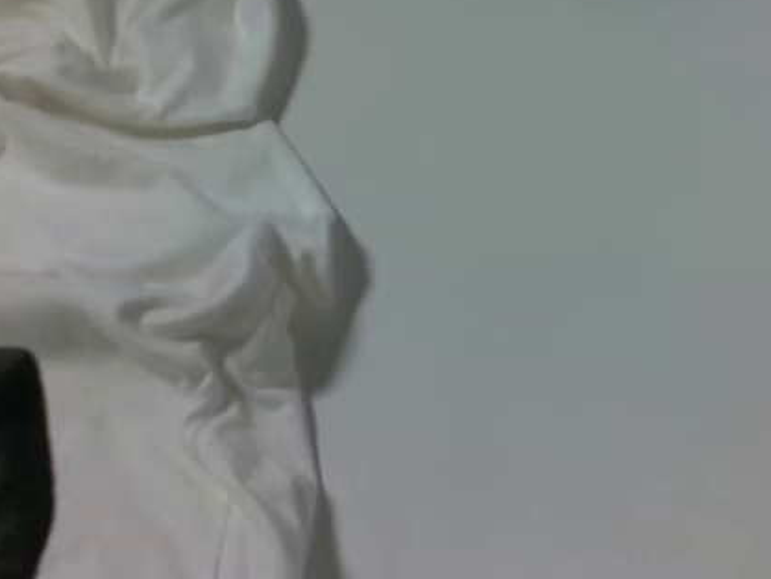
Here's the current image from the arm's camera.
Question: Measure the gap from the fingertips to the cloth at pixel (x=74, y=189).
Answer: About 375 millimeters straight-line.

